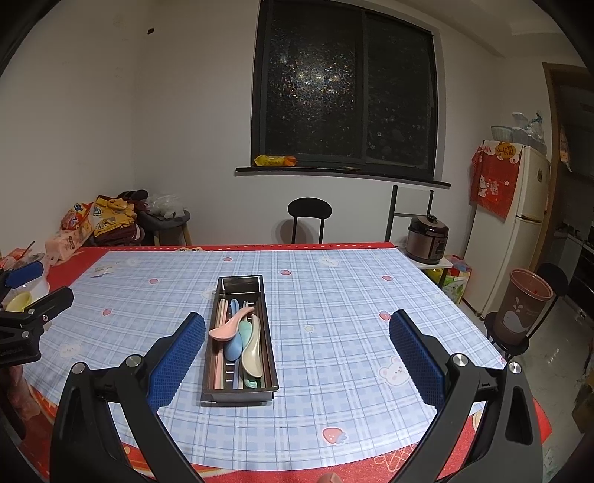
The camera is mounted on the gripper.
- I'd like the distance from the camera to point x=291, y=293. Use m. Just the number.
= 0.504
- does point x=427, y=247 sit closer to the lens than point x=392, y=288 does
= no
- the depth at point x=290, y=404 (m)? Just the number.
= 0.257
